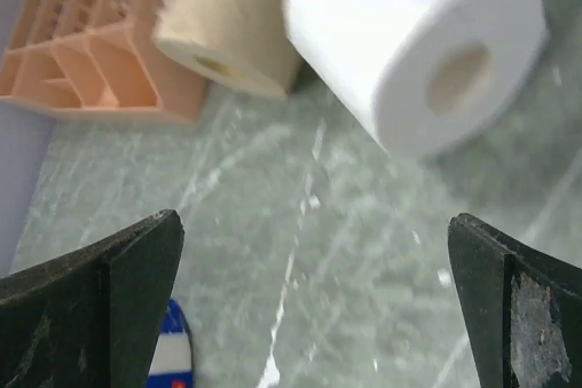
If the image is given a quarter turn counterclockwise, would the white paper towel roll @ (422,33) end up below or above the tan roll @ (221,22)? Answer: above
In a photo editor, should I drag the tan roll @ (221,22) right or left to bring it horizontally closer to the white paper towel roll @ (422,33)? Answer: right
